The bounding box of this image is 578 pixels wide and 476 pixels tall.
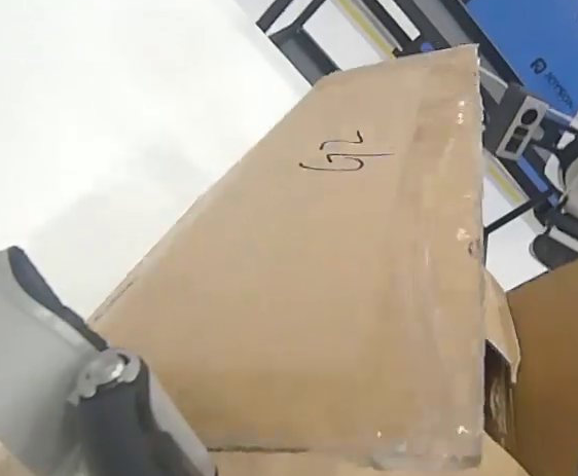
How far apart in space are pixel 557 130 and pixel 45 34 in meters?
0.451

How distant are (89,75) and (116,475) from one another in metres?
0.434

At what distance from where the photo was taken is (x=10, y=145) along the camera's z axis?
37.0cm

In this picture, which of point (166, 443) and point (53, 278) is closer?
point (166, 443)

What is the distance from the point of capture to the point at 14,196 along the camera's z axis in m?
0.354

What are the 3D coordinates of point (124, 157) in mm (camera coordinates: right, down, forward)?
(-130, -65, 429)

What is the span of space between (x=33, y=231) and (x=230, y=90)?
0.295m

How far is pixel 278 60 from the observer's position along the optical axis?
69.0 cm

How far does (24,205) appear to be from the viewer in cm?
35.5

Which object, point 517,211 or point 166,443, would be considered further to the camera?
point 517,211

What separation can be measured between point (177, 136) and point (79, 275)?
0.580ft

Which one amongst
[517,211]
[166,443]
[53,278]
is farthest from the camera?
[517,211]

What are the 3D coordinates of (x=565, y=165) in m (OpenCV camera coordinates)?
(0.258, -0.069, 0.423)

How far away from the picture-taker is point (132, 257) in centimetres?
38.5

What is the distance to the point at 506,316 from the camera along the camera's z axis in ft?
1.257

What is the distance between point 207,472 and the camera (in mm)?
87

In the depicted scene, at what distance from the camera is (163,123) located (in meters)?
0.477

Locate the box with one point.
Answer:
[338,259]
